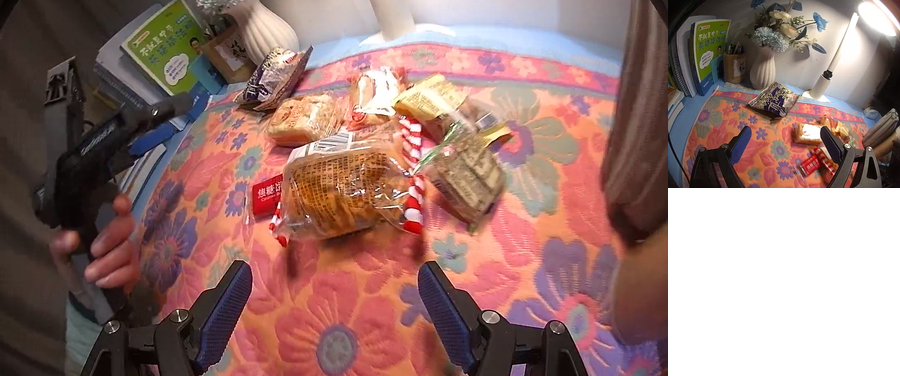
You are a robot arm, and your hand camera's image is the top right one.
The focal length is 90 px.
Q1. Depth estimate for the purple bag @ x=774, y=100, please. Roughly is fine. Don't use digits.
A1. Twenty-two centimetres

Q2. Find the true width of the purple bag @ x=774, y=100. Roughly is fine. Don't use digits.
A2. Ten centimetres

